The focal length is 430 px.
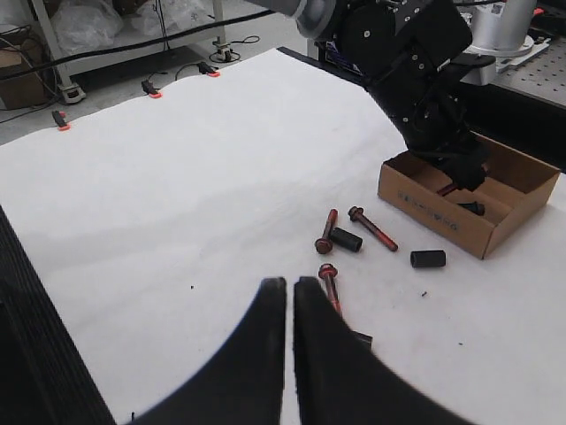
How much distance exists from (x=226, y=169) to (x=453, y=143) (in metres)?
0.320

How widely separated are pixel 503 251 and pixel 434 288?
0.334ft

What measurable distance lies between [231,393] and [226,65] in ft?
9.181

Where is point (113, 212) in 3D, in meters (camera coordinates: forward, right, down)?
(0.567, -0.227, 0.025)

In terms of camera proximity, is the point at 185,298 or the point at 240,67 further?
the point at 240,67

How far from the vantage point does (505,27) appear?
70.1cm

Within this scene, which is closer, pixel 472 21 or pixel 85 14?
pixel 472 21

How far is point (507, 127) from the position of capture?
690 millimetres

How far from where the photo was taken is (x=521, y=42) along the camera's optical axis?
72.3 centimetres

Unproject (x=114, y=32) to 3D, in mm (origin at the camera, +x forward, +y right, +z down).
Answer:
(2554, -1016, -944)

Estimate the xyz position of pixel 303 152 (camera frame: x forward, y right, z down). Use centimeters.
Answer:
(65.9, 2.5, -6.2)

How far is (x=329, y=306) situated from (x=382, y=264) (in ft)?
1.331

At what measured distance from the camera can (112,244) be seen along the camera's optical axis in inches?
20.52

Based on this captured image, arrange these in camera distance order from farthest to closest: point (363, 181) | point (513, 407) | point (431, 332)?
point (363, 181) → point (431, 332) → point (513, 407)

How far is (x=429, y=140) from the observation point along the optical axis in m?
0.441

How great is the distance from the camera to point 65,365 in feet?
1.313

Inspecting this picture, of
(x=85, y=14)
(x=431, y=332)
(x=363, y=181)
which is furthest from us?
(x=85, y=14)

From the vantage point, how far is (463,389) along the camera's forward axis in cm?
37.9

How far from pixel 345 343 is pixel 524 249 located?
48.9 cm

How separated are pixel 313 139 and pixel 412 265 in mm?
283

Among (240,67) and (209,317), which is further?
(240,67)

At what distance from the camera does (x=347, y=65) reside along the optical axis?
91.1 cm

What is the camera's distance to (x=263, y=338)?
8.5 centimetres
